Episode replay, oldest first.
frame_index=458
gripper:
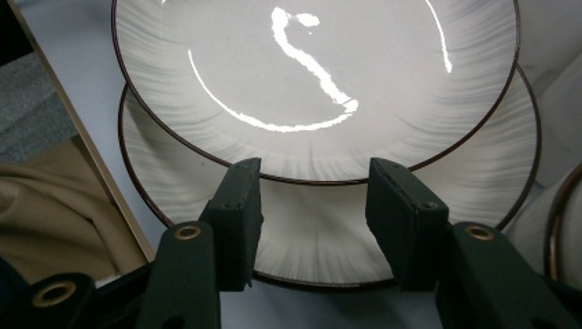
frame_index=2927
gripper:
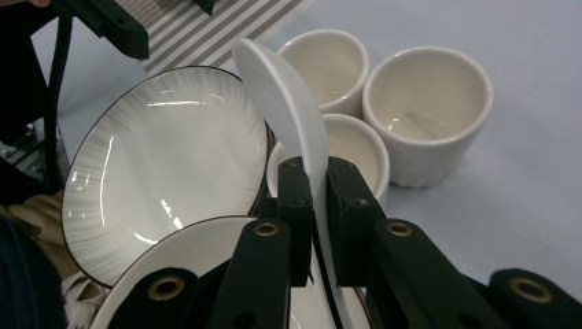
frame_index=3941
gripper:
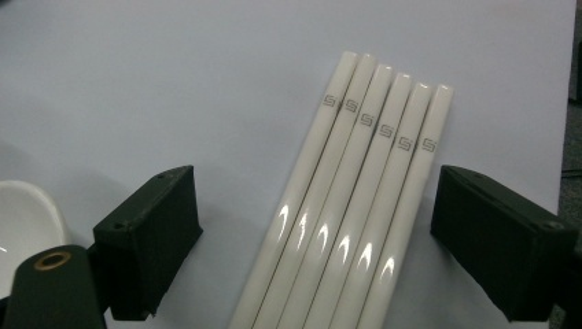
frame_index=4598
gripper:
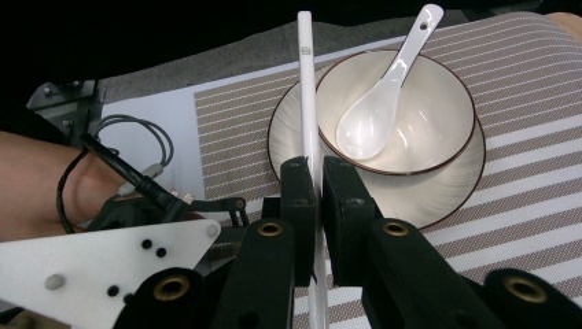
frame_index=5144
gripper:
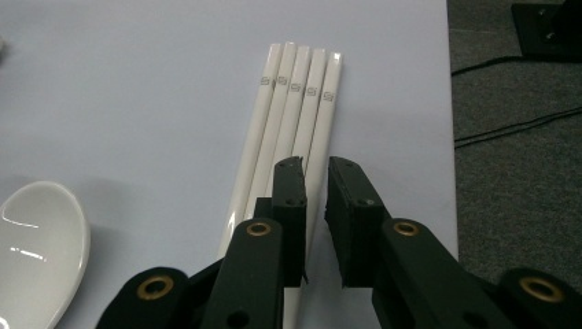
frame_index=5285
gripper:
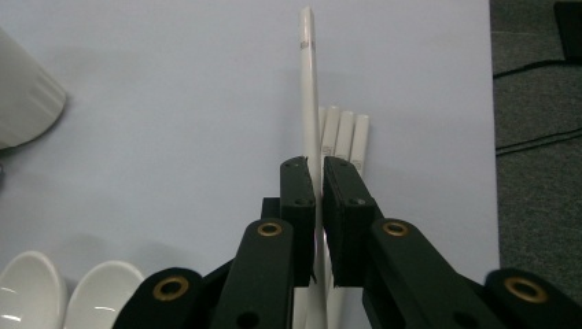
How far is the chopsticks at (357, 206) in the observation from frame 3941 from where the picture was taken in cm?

9.8 cm

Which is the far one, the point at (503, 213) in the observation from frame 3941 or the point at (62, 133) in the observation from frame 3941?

The point at (62, 133) in the observation from frame 3941

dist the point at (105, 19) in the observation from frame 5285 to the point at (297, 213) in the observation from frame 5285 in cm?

28.9 cm

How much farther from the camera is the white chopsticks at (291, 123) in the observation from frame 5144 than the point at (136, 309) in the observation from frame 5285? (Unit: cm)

8.5 cm

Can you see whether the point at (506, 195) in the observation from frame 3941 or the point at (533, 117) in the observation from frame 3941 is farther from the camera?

The point at (533, 117) in the observation from frame 3941

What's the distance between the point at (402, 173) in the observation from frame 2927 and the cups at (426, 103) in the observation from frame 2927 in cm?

5.5 cm

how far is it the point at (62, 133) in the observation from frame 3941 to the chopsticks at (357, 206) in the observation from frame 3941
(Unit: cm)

11.8 cm

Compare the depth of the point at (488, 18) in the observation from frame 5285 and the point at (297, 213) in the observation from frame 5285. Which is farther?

The point at (488, 18) in the observation from frame 5285

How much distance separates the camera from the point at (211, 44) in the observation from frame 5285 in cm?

22.3 cm

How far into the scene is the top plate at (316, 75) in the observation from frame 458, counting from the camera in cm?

16.7 cm

